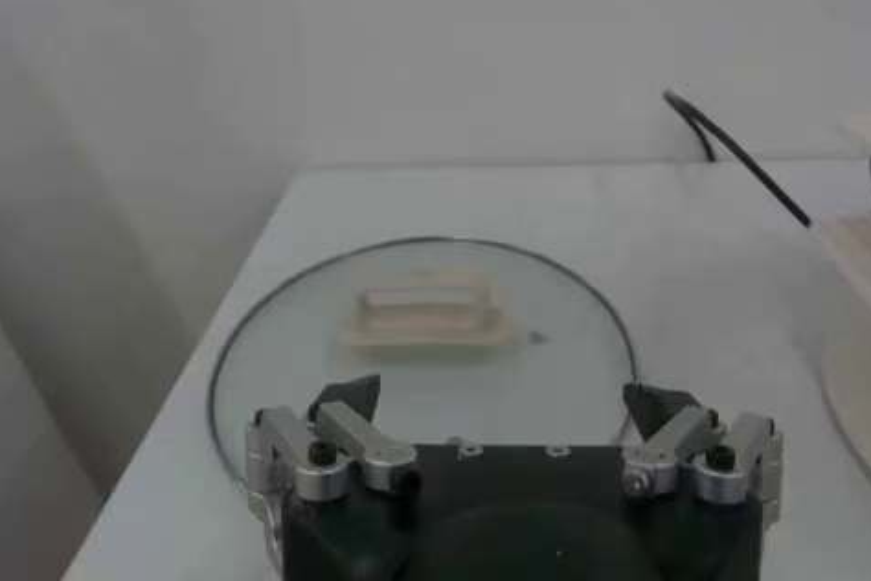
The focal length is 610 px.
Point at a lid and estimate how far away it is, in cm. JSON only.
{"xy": [491, 337], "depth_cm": 37.6}
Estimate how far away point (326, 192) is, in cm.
60.2
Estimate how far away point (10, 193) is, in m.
0.653
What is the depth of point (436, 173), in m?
0.631
